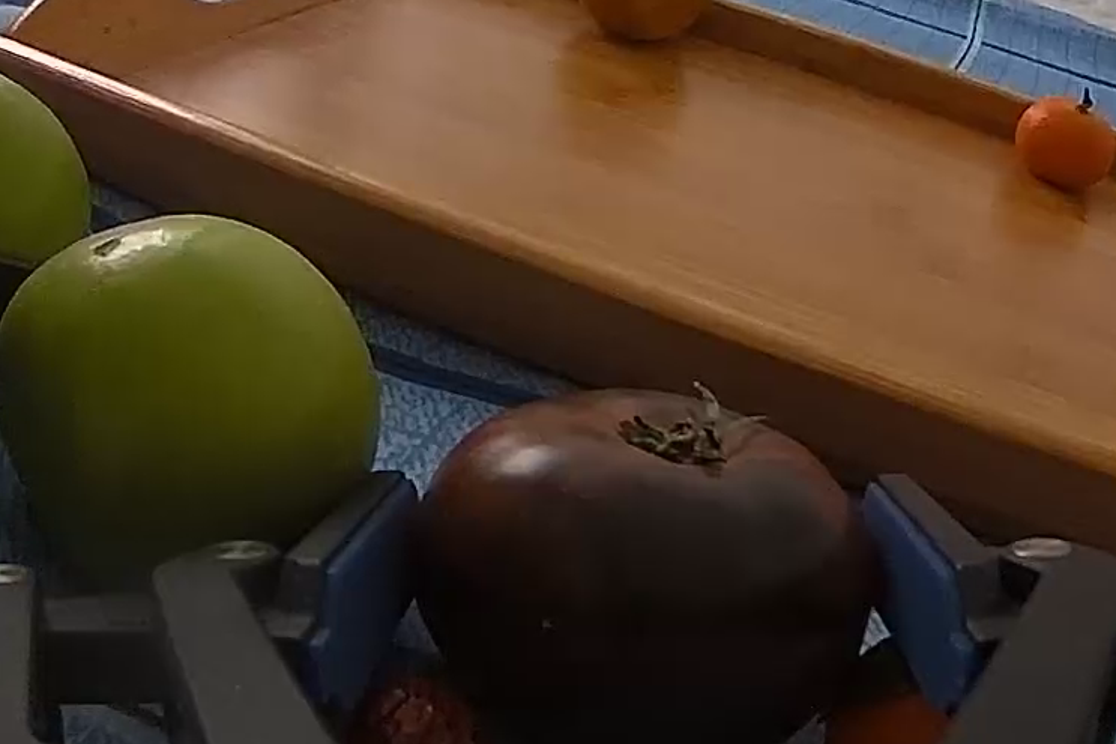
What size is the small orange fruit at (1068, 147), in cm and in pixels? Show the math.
Actual size ≈ 3.7 cm
Endpoints: (1032, 102), (1097, 182)
Apparent size = √((1097 − 1032)² + (182 − 102)²) = 103 px
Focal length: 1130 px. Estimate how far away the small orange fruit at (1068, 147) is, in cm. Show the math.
Distance = focal length × actual size ÷ apparent size = 1130 × 3.7 ÷ 103 = 40.6 cm
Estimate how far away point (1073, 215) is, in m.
0.364
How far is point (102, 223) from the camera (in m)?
0.245
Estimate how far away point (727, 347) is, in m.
0.214
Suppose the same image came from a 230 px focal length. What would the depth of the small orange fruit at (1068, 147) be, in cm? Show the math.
Distance = focal length × actual size ÷ apparent size = 230 × 3.7 ÷ 103 = 8.3 cm
